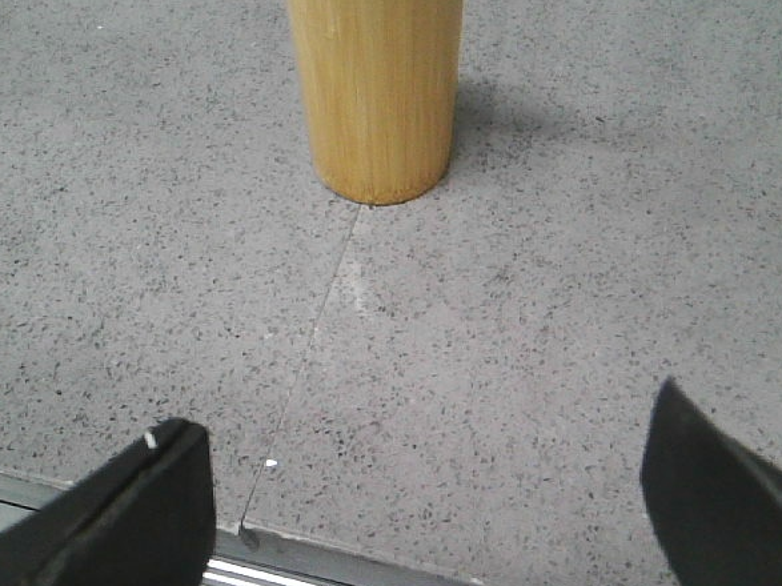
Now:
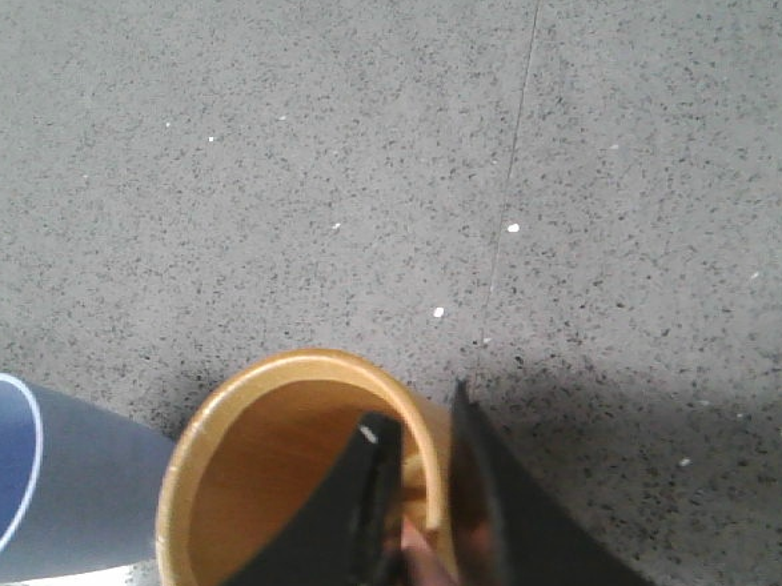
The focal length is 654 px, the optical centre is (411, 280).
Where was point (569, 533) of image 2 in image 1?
on the gripper
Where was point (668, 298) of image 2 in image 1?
[538, 56]
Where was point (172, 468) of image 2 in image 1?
out of view
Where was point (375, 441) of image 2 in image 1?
on the gripper
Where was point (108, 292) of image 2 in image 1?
[76, 0]
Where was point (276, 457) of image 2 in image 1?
out of view
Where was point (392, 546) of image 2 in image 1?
on the gripper
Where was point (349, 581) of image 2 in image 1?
on the gripper
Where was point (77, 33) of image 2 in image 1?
out of view
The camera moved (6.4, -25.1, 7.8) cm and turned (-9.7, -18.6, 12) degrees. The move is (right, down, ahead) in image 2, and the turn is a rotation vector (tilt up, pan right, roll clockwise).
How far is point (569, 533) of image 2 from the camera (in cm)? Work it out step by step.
Same point in image 1: it moves with the camera, so can't triangulate
Depth ≈ 7.5 cm
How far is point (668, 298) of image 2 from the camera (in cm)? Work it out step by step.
Same point in image 1: (538, 56)
Lens distortion: small
Corrected for the turn = (538, 56) rotated by (9.7, 18.6, -12) degrees = (727, -166)
Parallax in y = -166 - 298 = -464 px
Pixels from centre = -166 - 280 = -446 px
Depth = (focal length × move down - pixels from centre × move ahead) / parallax = (654 × (-25.1) - (-446) × 7.8) / (-464) = (-16415.4 - (-3478.8)) / (-464) = -12936.6 / (-464) = 27.9 cm
